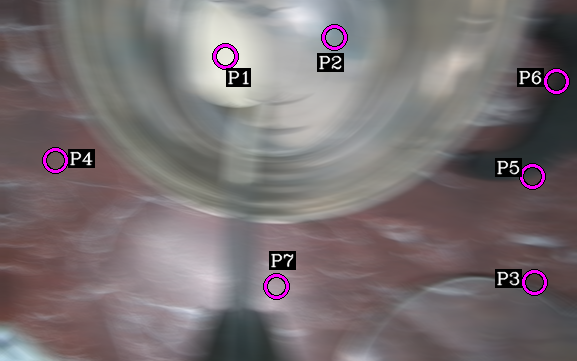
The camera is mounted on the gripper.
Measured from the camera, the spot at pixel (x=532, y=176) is 28 cm away.
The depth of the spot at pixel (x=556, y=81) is 15 cm.
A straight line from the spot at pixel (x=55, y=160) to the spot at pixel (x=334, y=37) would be 31 cm long.
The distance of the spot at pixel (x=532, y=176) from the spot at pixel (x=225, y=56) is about 29 cm.
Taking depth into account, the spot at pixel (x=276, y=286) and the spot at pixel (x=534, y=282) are 23 cm apart.
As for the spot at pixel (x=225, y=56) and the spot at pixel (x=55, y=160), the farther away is the spot at pixel (x=55, y=160).
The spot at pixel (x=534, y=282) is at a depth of 29 cm.
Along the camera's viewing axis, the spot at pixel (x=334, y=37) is 26 cm out.
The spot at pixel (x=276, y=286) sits 27 cm from the camera.
